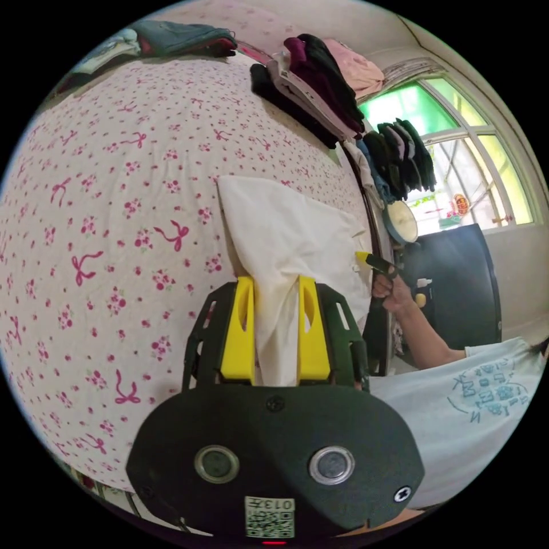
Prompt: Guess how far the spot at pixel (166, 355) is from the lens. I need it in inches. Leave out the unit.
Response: 3.9

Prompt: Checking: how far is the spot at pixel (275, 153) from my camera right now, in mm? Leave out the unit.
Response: 228

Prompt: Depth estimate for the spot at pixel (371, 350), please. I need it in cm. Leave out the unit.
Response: 62.2

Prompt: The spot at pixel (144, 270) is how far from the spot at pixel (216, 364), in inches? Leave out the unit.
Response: 3.7

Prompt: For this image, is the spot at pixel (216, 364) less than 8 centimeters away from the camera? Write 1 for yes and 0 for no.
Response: 1

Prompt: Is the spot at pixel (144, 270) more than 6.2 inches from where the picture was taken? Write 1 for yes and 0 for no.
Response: 0

